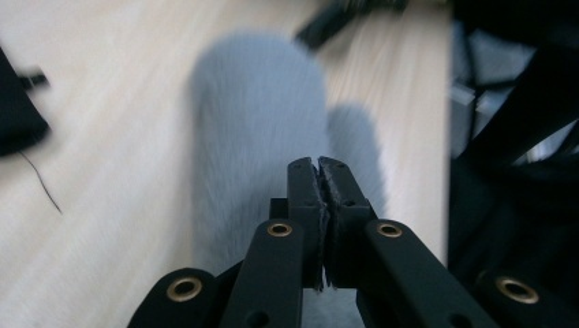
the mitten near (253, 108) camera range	15.4 cm.
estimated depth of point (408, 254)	6.3 cm.
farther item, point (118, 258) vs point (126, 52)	Point (126, 52).
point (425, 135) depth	18.6 cm.
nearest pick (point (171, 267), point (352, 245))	Point (352, 245).
